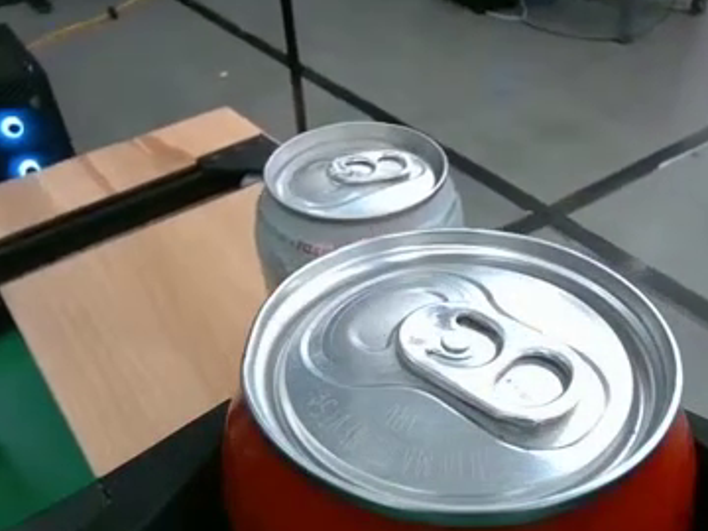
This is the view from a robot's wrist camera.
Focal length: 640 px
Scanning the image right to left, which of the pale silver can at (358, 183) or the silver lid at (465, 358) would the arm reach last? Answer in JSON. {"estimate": "the pale silver can"}
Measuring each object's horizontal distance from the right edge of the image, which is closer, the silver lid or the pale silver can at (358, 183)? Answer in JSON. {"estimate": "the silver lid"}
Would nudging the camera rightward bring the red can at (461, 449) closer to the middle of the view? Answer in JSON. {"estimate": "yes"}
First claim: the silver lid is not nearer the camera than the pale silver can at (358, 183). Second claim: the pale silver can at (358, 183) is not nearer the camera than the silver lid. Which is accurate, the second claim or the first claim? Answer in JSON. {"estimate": "the second claim"}
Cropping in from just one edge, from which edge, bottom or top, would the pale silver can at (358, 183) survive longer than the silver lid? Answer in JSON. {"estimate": "bottom"}
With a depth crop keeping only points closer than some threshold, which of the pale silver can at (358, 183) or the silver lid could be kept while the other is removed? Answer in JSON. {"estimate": "the silver lid"}
